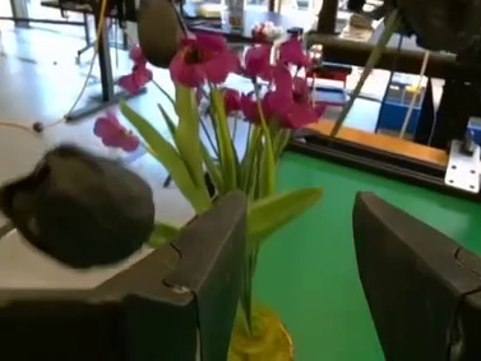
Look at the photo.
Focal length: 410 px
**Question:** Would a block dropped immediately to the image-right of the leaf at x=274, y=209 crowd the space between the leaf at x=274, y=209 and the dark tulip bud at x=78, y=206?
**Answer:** No

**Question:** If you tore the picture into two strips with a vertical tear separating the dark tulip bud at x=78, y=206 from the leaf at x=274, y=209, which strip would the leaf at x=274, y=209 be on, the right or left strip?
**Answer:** Right

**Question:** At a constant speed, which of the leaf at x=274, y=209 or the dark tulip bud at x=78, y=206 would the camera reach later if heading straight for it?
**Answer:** The leaf

